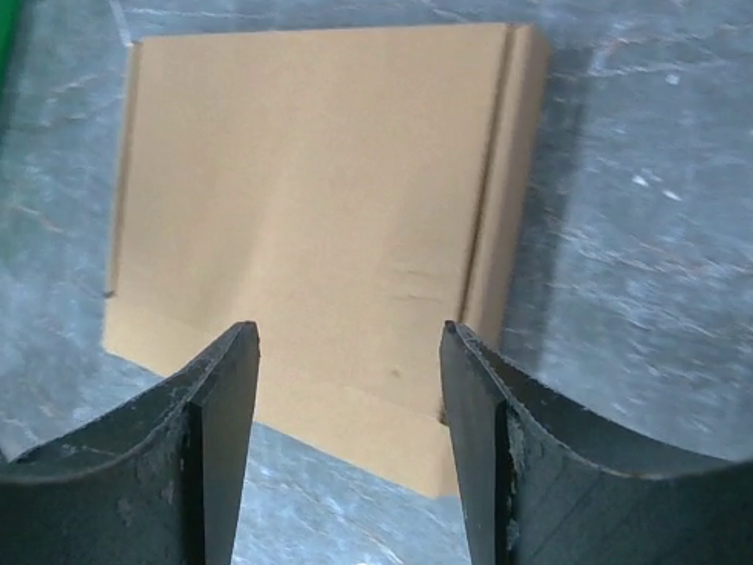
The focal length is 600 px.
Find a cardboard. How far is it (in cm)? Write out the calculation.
Pixel: (322, 183)
Opposite edges: (281, 430), (343, 29)
Apparent size = sqrt((343 - 281)^2 + (430 - 29)^2) = 406 px
Physical size ≈ 15.7 cm
Depth = focal length * physical size / apparent size = 600 * 15.7 / 406 = 23.2 cm
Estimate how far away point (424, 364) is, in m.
0.205
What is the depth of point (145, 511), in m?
0.071
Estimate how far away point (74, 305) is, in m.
0.387
